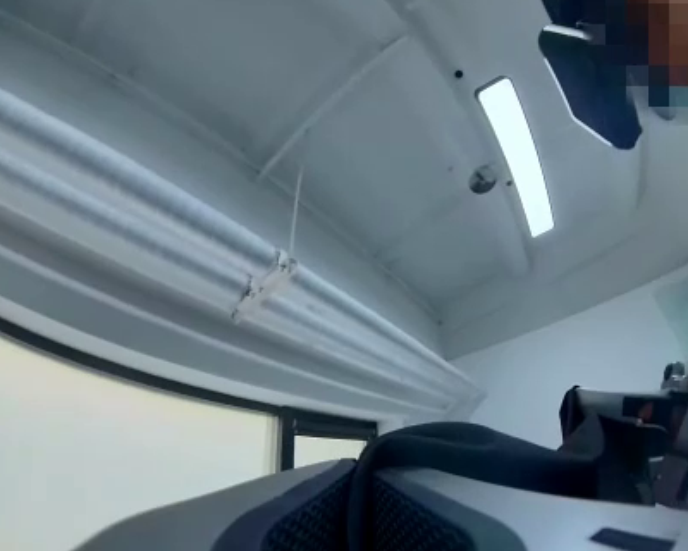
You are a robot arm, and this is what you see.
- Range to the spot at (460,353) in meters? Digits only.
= 2.77
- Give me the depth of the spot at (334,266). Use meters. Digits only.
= 1.95
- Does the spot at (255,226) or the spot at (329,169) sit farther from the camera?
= spot at (329,169)
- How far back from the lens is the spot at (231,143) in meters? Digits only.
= 1.71
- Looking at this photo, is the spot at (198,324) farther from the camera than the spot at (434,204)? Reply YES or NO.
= NO
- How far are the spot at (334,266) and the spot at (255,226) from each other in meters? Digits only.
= 0.67
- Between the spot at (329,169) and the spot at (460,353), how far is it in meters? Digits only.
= 2.37
